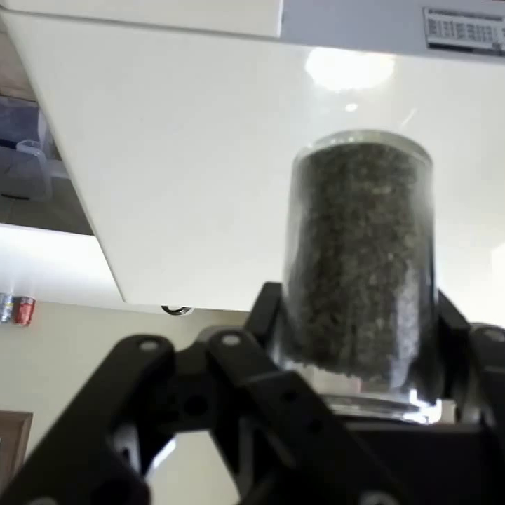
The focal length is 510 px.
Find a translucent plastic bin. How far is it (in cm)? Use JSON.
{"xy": [3, 144], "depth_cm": 215.6}
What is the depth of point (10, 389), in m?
2.264
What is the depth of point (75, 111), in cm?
23.0
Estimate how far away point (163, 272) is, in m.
0.417
